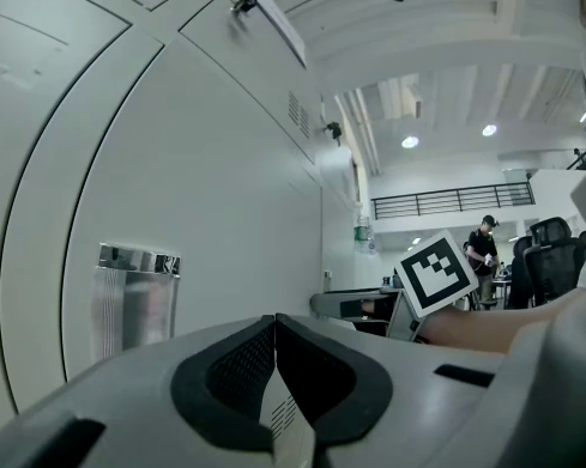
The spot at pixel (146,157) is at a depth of 7.5 cm.
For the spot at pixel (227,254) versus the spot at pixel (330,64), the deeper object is the spot at pixel (330,64).
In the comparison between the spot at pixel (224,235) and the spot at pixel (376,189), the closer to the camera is the spot at pixel (224,235).
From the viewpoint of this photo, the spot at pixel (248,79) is 15.7 cm away.
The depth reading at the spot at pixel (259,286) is 15.6 cm.
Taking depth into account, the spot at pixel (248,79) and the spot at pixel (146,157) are 15.6 cm apart.
